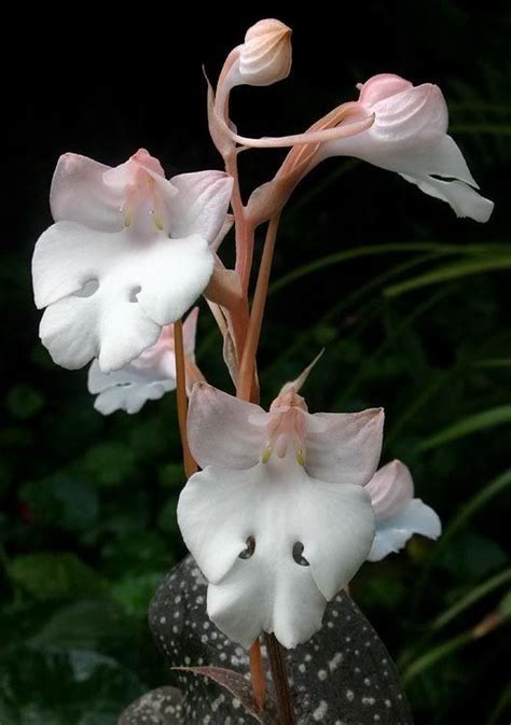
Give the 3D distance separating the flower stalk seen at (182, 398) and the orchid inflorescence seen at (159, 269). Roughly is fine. Roughly 3 cm in a straight line.
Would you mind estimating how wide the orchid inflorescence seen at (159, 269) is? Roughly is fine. Probably around 7 cm.
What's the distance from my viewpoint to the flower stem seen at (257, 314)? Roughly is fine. It's 24 cm away.
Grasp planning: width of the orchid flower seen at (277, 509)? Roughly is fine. The orchid flower seen at (277, 509): about 3 cm.
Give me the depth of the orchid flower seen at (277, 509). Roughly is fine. 23 cm from the camera.
